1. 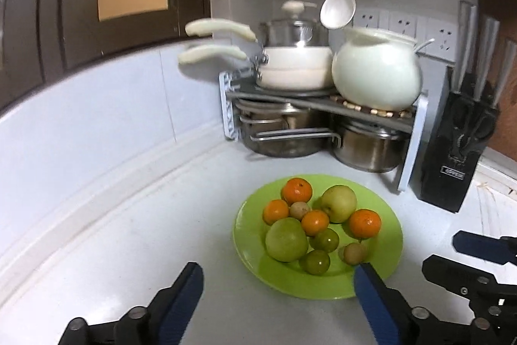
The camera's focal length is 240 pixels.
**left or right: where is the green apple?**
right

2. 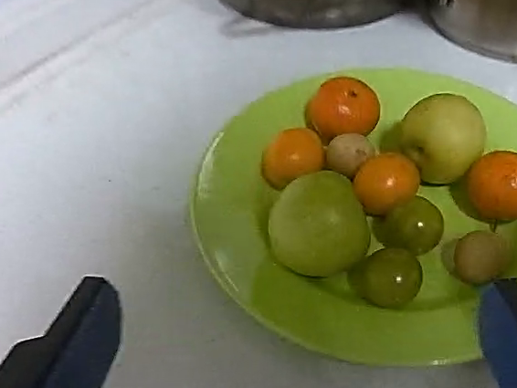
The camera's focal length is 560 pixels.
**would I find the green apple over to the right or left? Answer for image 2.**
right

